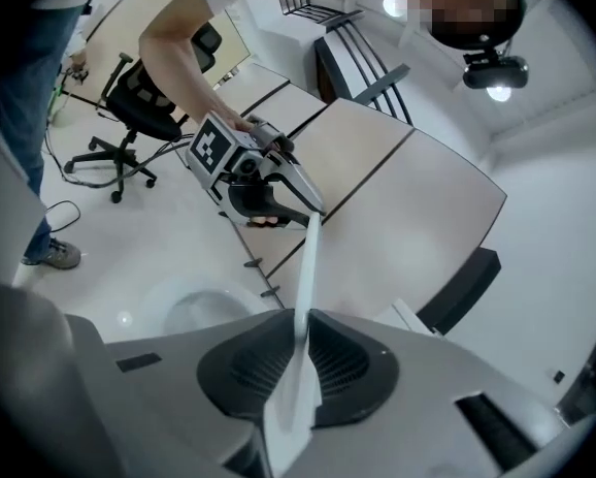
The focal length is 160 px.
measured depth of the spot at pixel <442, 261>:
729mm.
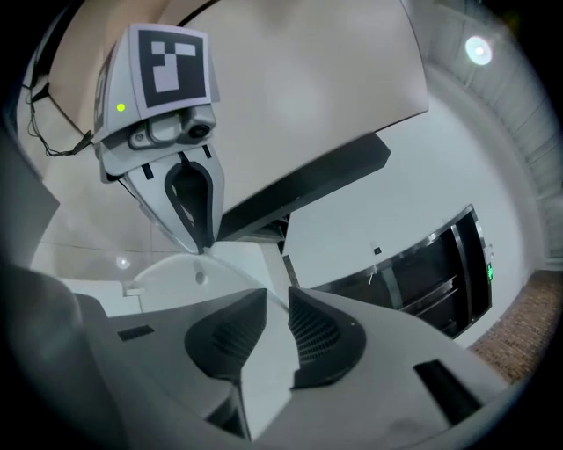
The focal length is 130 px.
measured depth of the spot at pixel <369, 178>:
1689mm.
